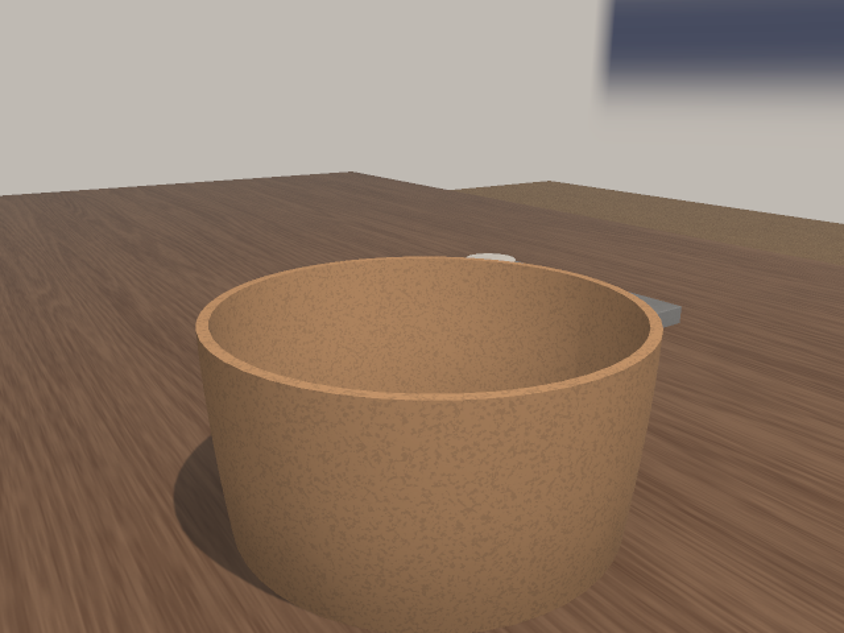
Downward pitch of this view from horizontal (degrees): 18 deg
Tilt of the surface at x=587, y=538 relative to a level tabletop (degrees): 84 deg
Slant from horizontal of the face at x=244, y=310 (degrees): 89 deg
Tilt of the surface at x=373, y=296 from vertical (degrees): 2 deg
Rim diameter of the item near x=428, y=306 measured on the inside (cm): 14.0cm
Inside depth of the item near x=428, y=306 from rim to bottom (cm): 6.7cm
